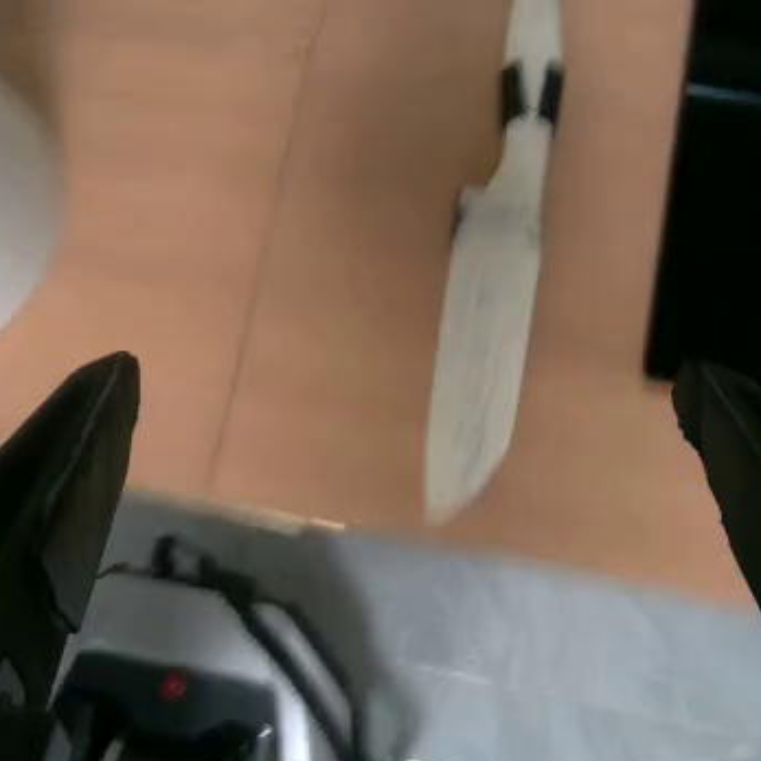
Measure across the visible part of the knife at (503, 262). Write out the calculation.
Physical size ~ 4.4 cm
Endpoints: (452, 255), (539, 268)
Size in pixels = sqrt((539 - 452)**2 + (268 - 255)**2) = 88 px
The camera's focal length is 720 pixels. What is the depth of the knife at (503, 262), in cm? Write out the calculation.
Distance from the camera = focal length * physical size / size in pixels = 720 * 4.4 / 88 = 36.0 cm
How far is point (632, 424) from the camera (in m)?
0.346
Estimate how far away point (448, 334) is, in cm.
35.7
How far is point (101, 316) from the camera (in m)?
0.386
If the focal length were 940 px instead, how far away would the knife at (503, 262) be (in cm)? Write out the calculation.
Distance from the camera = focal length * physical size / size in pixels = 940 * 4.4 / 88 = 47.0 cm
